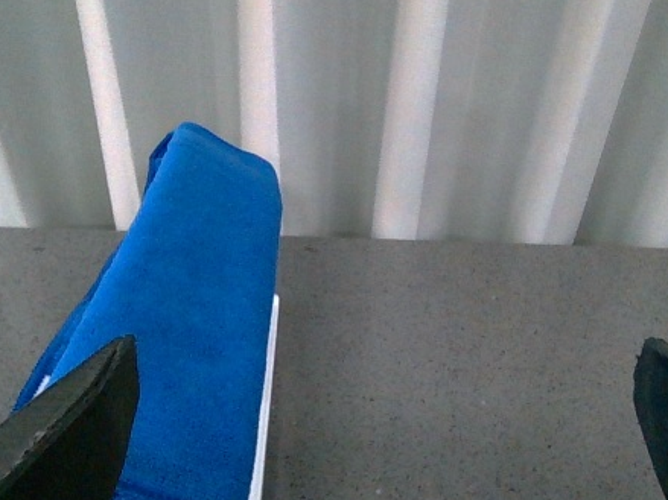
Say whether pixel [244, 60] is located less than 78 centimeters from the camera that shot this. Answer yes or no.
yes
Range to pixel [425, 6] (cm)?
Close to 53.6 centimeters.
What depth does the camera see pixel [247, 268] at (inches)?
The depth is 15.4 inches.
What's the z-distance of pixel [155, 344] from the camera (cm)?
Roughly 31.1 centimeters from the viewpoint.
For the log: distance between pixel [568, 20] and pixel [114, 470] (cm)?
About 60.4 centimeters apart.
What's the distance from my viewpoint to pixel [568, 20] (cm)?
It's roughly 57.6 centimeters from the lens.
